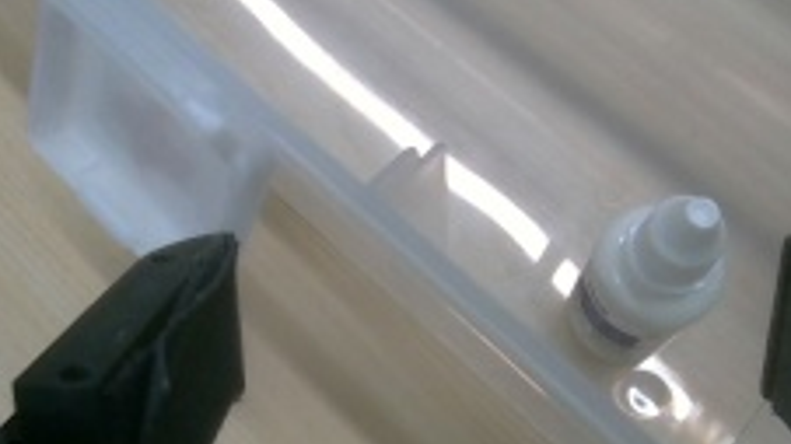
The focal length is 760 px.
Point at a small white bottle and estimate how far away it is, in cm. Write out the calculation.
Position in the image: (649, 288)
Opposite edges: (606, 229), (695, 318)
Span in pixels = √((695 - 606)² + (318 - 229)²) = 126 px
Real span ≈ 2.8 cm
Distance = focal length · real span / span in pixels = 760 · 2.8 / 126 = 16.9 cm
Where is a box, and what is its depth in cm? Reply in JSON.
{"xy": [481, 26], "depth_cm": 25.9}
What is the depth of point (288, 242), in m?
0.236
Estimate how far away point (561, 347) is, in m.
0.223
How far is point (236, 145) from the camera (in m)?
0.146
